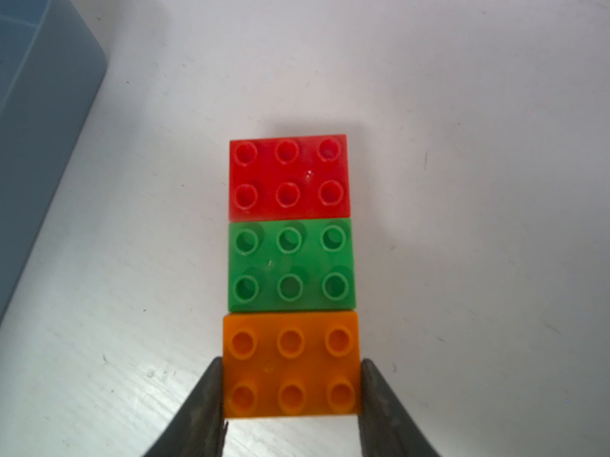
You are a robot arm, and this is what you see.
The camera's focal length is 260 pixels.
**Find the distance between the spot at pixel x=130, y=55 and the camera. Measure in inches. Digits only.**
5.7

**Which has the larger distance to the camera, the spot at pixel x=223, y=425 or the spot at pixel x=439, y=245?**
spot at pixel x=439, y=245

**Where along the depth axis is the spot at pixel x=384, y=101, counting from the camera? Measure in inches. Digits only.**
5.7

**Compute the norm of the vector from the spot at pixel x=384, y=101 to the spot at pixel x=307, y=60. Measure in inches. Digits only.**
1.9

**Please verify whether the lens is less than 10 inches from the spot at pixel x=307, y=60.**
Yep.

